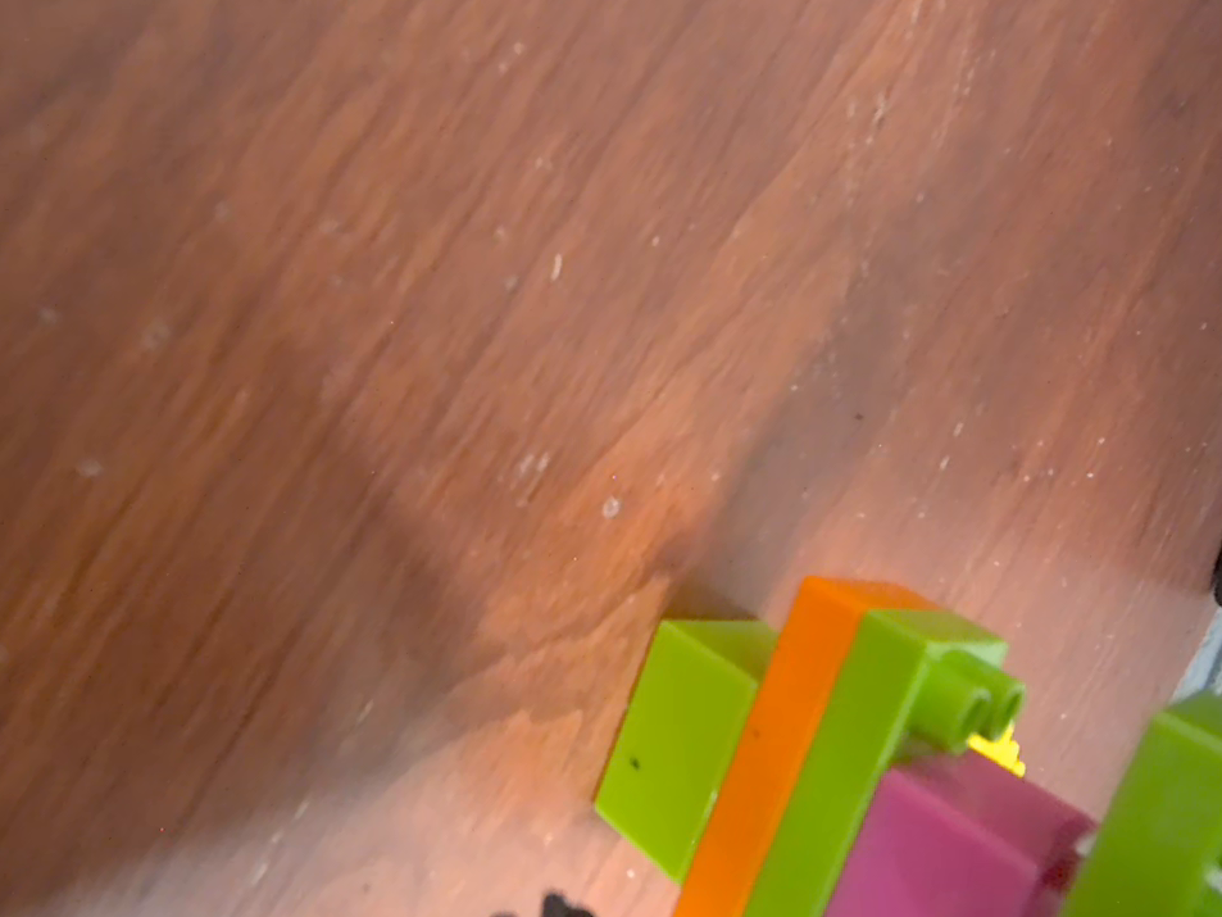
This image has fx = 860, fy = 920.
If the long lime green brick at pixel [1208, 808] were shoved straight toward the pink block at pixel [961, 862], which way would it slide in the camera's view, left or right?

left

Which side edge of the image is the pink block at pixel [961, 862] not close to, left or right?

left

If this photo were mirrored left to right, would the long lime green brick at pixel [1208, 808] end up on the right half?

no

